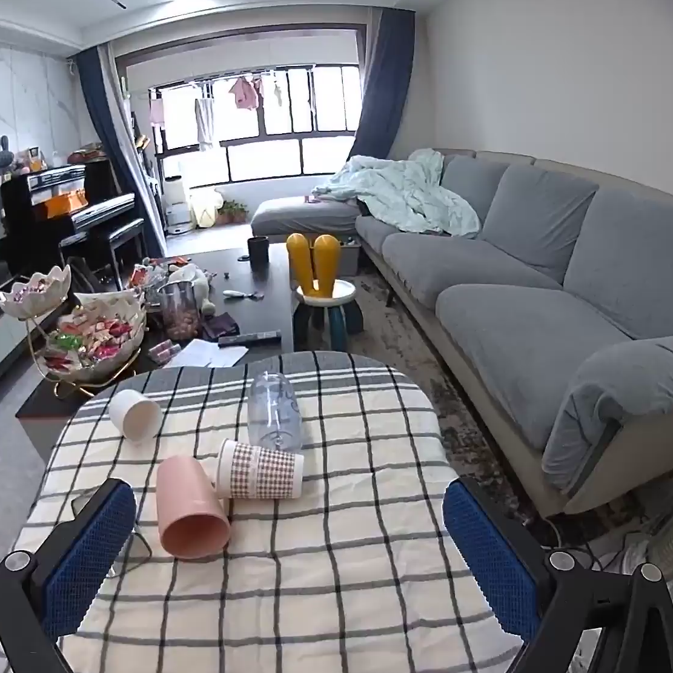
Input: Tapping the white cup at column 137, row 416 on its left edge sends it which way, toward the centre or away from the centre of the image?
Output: Toward the centre
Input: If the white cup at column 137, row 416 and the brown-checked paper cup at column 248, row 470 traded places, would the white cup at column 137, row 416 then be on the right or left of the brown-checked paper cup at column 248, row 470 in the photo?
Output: Right
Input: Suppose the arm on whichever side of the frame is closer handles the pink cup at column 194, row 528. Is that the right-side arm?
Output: No
